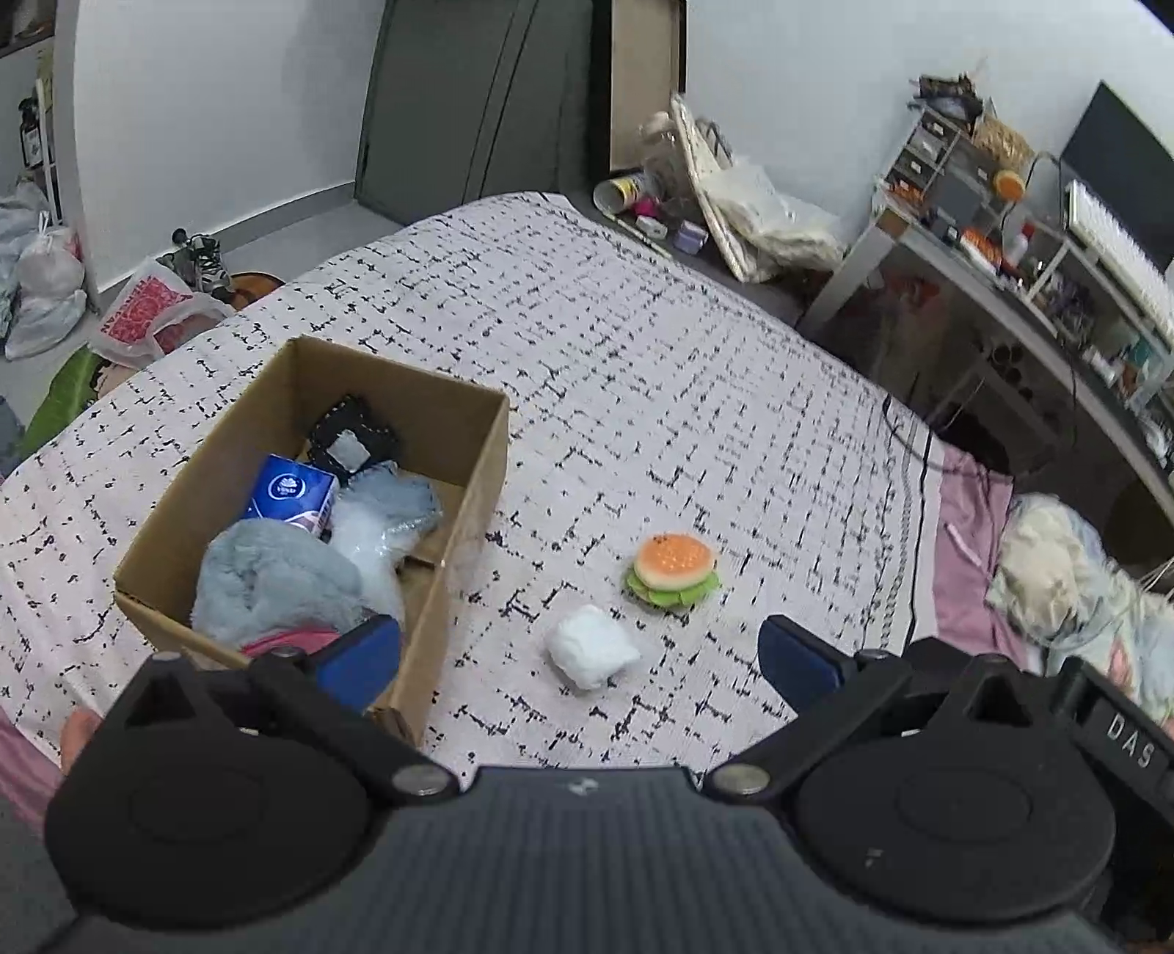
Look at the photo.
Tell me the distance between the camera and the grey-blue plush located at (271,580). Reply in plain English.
Approximately 226 millimetres.
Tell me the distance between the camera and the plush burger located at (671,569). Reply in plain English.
Approximately 339 millimetres.
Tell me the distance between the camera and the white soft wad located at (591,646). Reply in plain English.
Approximately 289 millimetres.
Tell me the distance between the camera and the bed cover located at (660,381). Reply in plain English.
Approximately 517 millimetres.
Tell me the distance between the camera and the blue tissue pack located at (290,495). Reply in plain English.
Approximately 303 millimetres.
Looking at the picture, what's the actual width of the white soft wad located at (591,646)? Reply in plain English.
Somewhere near 44 millimetres.
